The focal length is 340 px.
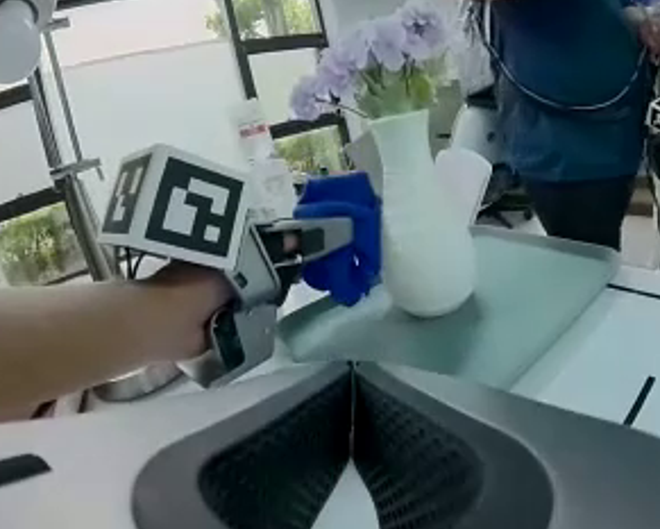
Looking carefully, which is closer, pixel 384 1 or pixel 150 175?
pixel 150 175

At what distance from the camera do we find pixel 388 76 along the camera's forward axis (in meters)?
0.259

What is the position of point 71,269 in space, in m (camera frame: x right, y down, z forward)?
(-2.138, 0.108, 2.543)

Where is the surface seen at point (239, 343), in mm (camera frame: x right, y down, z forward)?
(-66, 59, 251)

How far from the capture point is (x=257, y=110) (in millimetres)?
2352

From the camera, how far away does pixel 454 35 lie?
0.251 m

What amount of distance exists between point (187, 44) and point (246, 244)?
3.179 metres

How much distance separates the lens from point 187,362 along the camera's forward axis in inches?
10.18

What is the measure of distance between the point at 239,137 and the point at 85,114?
1335 mm

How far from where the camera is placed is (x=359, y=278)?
1.126 ft

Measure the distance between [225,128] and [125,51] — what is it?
1091 millimetres

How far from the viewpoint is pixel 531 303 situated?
1.036 feet

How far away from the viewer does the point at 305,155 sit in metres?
3.342

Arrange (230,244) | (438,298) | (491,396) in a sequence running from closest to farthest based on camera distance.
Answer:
(491,396) → (230,244) → (438,298)

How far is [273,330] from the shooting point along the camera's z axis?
0.273 meters

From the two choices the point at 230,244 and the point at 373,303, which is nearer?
the point at 230,244

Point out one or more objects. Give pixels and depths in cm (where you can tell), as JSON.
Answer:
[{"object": "pot", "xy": [420, 230], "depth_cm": 31.8}, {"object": "person", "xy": [556, 44]}]

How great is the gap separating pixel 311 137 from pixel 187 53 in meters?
1.436
